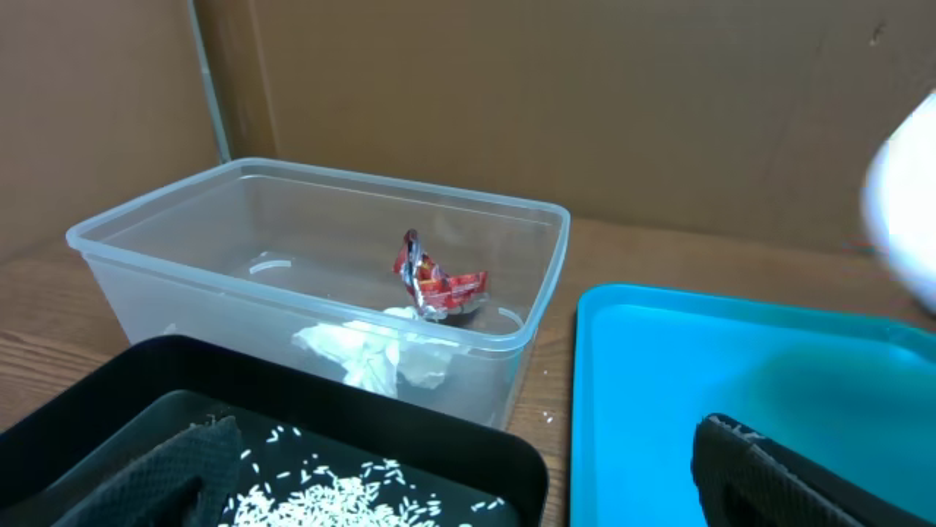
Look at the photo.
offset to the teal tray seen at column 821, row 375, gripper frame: 272 mm to the right; 165 mm down; 219 mm forward
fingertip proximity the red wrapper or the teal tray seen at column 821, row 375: the red wrapper
